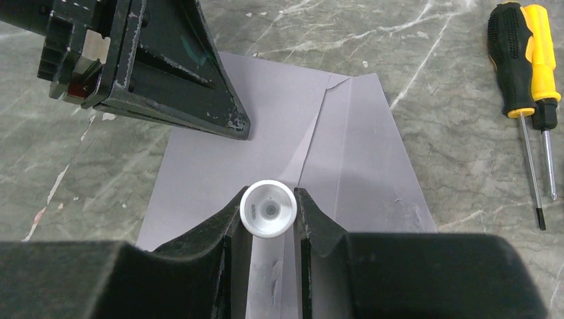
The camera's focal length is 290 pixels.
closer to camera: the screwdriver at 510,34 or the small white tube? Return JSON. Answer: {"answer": "small white tube"}
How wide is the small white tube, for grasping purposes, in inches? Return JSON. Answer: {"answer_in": 0.9}
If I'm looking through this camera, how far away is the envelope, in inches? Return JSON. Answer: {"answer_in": 7.3}
